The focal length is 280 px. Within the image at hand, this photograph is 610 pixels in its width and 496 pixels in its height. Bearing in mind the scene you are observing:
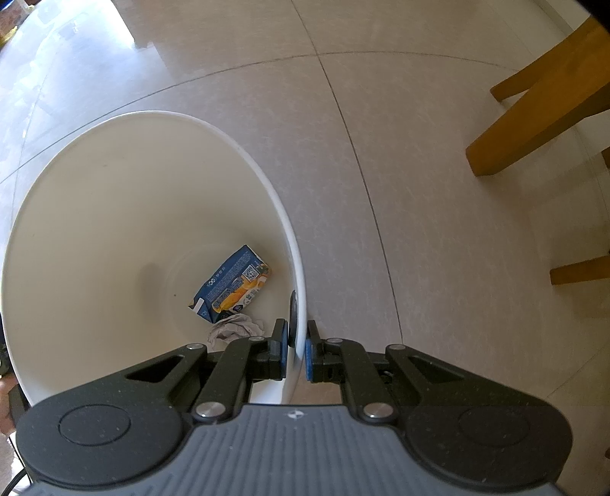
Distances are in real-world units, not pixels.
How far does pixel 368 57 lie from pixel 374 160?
0.769ft

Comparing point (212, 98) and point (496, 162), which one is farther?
point (212, 98)

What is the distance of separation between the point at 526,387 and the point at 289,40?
757mm

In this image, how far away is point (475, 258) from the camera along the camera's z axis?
0.36 m

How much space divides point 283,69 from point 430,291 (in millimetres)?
426

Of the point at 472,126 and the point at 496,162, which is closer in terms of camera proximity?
the point at 496,162

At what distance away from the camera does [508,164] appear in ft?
1.07

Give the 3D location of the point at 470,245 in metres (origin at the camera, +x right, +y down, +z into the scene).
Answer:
(0.241, -0.022, 0.368)

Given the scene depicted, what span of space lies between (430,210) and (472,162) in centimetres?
12.4

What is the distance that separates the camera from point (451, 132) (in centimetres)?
39.7

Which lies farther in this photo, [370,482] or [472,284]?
[472,284]

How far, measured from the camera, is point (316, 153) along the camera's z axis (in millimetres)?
381

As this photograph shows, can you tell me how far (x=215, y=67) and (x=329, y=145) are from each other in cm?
27.0

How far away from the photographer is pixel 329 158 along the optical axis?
1.248 ft

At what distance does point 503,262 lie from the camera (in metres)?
0.37

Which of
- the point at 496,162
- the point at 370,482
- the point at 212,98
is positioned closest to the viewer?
the point at 370,482

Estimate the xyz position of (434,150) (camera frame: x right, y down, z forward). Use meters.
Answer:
(0.200, -0.174, 0.390)

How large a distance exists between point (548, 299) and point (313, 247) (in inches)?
16.68

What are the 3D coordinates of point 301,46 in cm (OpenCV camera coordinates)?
(-0.9, -39.7, 41.7)

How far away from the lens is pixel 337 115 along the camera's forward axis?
0.39 metres

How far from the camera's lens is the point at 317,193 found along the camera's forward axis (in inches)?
14.64

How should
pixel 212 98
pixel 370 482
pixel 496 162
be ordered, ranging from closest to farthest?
pixel 370 482 → pixel 496 162 → pixel 212 98

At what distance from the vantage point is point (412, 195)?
37.6cm
